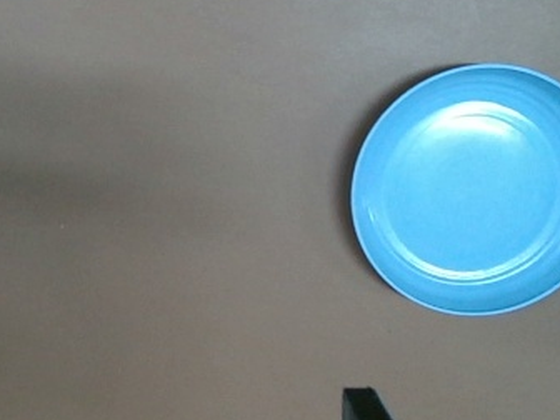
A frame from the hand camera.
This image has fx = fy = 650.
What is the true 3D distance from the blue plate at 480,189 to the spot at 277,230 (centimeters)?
Just about 16.3 cm.
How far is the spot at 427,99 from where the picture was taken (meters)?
About 0.504 m from the camera.
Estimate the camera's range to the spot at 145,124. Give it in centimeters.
About 50.5 cm.
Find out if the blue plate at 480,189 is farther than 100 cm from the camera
No.
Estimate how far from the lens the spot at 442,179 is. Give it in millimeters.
It's about 527 mm away.
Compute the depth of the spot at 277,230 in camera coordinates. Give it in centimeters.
I'd estimate 53.5 cm.
